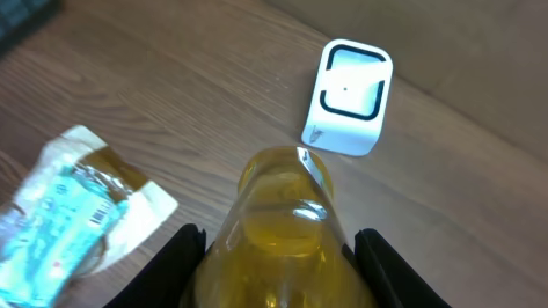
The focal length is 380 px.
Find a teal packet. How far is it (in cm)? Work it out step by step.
Pixel: (77, 213)
Edge pixels: (25, 226), (78, 266)
Span in the image = sqrt((78 - 25)**2 + (266 - 226)**2) = 66 px
Real span ~ 6.1 cm
Depth = focal length * real span / span in the image = 380 * 6.1 / 66 = 35.1 cm
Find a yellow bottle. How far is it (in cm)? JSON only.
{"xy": [275, 273], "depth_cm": 8.2}
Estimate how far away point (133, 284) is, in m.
0.065
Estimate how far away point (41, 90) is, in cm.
46.6
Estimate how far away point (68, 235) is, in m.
0.358
